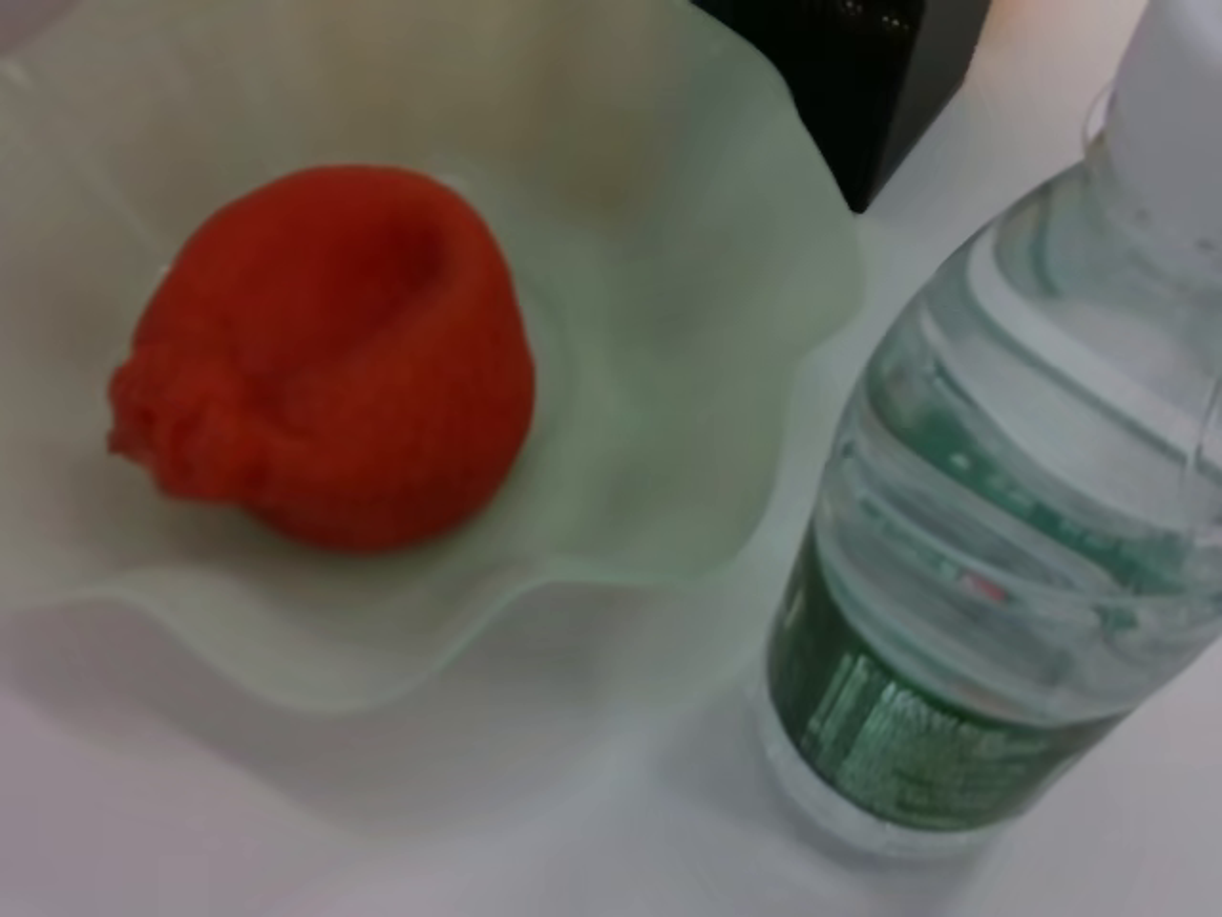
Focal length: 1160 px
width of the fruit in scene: 0.083 meters
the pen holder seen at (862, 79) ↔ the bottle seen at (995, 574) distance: 0.191 meters
